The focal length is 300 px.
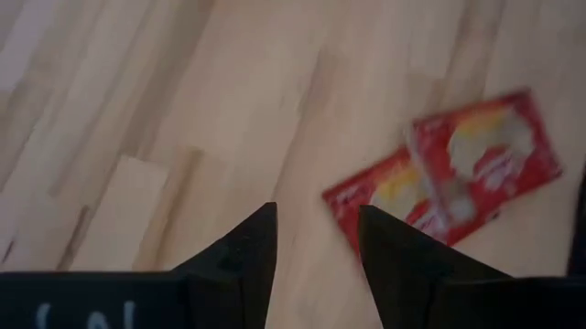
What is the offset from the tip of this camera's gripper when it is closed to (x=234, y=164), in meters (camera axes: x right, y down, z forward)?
(-0.064, -0.022, 0.157)

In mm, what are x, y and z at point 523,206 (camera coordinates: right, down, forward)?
(251, 44, 322)

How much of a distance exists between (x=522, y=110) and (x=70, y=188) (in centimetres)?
44.7

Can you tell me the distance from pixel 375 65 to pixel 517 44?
0.610 feet

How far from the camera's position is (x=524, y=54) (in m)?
0.34

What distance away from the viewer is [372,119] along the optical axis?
11.71 inches

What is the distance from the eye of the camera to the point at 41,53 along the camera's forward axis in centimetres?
24.5

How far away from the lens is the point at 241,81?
27.6cm

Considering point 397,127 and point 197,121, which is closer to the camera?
point 197,121

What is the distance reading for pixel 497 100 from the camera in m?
0.32

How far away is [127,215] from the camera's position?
0.804 ft

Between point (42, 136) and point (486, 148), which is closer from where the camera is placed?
point (42, 136)

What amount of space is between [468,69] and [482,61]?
0.072ft

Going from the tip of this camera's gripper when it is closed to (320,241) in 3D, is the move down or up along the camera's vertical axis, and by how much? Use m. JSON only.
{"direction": "down", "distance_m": 0.050}

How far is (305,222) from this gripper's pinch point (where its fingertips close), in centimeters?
16.7

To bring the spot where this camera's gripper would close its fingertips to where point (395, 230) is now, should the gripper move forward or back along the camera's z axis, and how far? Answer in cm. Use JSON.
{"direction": "back", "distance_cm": 2.8}

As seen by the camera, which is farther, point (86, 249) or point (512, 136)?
point (512, 136)

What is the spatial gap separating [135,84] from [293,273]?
0.22 m

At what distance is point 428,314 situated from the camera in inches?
2.42

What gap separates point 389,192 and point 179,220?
192 mm

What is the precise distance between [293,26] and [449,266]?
0.28 metres

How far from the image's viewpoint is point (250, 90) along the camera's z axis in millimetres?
276

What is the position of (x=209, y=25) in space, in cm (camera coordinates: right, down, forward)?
(-8.0, -13.3, 27.5)

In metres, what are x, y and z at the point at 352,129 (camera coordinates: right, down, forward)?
(0.057, -0.037, 0.292)

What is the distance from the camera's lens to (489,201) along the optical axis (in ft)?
0.96
